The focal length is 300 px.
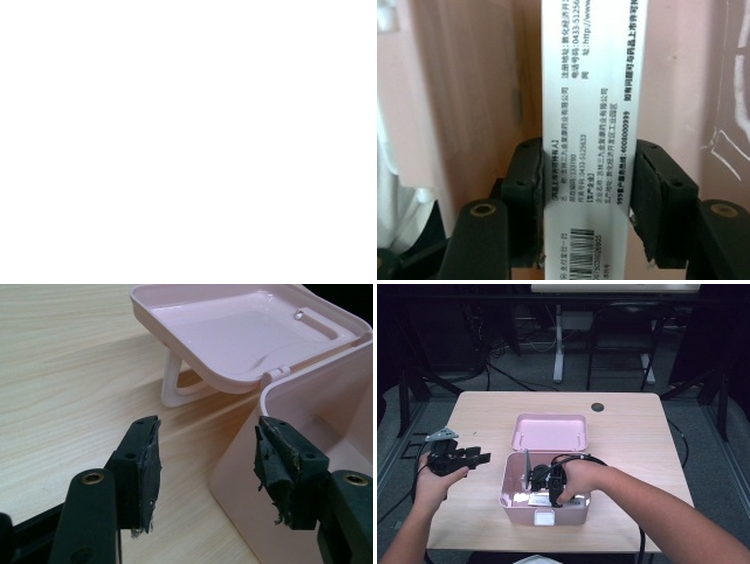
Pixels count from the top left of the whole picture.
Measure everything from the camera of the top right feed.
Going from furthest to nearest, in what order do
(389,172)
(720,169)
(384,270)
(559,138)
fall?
1. (389,172)
2. (720,169)
3. (559,138)
4. (384,270)

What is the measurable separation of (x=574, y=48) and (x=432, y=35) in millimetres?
35

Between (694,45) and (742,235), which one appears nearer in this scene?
(742,235)

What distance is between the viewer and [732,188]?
189 mm

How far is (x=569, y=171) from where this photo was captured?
88mm

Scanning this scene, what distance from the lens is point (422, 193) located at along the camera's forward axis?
0.063 m

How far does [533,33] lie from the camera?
169 millimetres

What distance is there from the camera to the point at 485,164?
0.254ft

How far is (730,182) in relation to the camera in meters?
0.188

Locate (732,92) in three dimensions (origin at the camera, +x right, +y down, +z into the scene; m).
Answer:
(0.098, -0.028, 0.172)

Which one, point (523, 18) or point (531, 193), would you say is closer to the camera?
point (531, 193)

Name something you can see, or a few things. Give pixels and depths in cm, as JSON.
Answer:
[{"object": "white medicine carton", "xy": [589, 82], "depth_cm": 8.1}]

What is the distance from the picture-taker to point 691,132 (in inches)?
7.14

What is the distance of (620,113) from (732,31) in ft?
0.402

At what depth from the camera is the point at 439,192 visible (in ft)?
0.209

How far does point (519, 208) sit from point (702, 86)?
14.3 centimetres

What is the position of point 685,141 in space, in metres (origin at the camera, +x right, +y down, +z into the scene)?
(0.075, 0.001, 0.183)

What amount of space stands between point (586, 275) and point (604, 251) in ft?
0.034
